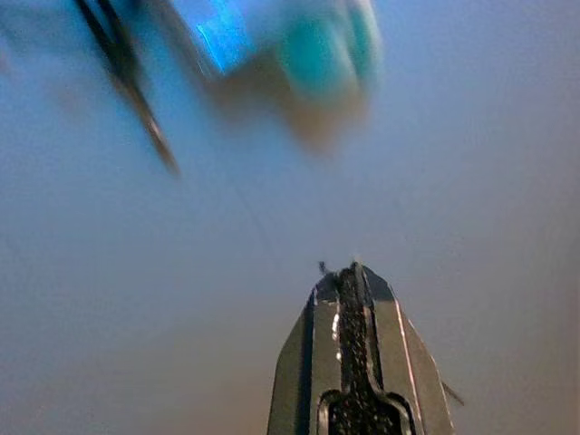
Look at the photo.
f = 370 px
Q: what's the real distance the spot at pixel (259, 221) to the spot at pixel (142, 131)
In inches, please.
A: roughly 3.4 inches
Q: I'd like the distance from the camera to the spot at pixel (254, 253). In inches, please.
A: roughly 9.4 inches
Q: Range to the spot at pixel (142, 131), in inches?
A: roughly 7.5 inches
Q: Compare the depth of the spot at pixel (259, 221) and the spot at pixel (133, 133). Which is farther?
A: the spot at pixel (259, 221)
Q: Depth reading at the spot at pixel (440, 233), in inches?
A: roughly 12.1 inches
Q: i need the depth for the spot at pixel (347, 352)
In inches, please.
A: roughly 3.0 inches
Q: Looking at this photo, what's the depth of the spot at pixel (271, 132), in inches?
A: roughly 8.6 inches
